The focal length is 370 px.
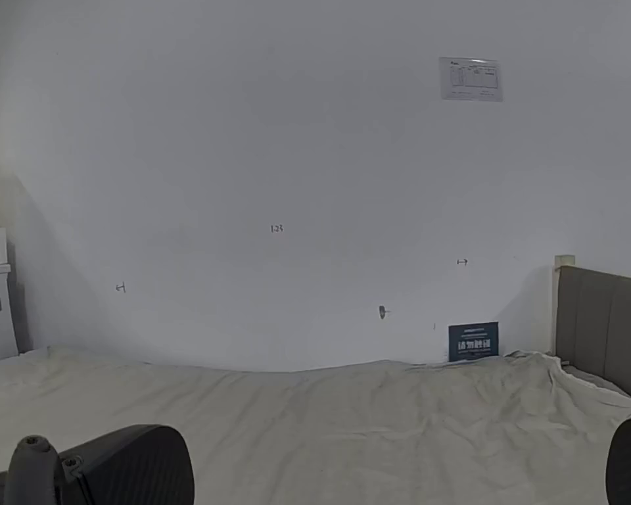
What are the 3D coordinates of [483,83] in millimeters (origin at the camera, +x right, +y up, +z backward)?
(551, 584, -1098)

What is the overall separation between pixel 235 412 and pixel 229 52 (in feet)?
3.791

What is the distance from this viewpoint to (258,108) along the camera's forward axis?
3.990ft

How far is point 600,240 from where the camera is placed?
3.482 ft

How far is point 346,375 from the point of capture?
43.33 inches

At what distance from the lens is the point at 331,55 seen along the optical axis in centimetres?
116.9

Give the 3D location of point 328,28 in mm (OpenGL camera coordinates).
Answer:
(10, 779, -1165)

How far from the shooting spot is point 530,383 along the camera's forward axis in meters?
0.820

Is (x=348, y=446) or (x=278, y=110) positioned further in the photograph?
(x=278, y=110)

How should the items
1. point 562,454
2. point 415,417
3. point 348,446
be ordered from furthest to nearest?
point 415,417 → point 348,446 → point 562,454

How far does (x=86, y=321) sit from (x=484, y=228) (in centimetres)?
156.6

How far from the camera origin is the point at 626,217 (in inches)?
40.84

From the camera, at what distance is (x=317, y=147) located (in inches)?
47.00

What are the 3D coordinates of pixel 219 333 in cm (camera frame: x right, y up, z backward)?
(-34.0, -27.6, -127.7)

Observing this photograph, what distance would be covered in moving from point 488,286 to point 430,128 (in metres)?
0.562

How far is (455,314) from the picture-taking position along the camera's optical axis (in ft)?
3.798

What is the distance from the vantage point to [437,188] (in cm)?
114.5

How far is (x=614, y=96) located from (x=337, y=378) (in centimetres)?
143.9

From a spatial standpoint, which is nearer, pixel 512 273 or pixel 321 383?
pixel 321 383

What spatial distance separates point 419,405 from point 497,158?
0.823 metres

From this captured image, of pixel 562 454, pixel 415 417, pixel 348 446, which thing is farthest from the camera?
pixel 415 417

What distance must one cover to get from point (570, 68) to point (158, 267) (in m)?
1.680

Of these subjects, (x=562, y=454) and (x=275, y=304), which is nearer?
(x=562, y=454)
